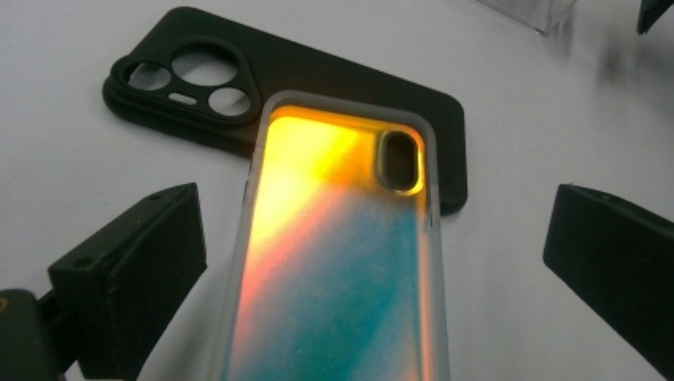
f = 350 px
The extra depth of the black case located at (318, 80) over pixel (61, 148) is 4 centimeters.
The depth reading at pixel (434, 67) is 22 centimeters.
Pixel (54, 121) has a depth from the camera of 14 centimeters.
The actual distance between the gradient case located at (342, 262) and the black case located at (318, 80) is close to 9 centimeters.
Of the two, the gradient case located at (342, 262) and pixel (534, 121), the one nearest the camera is the gradient case located at (342, 262).
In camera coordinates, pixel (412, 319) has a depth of 13 centimeters.
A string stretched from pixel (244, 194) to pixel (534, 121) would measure 19 centimeters.
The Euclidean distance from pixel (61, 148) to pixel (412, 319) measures 15 centimeters.
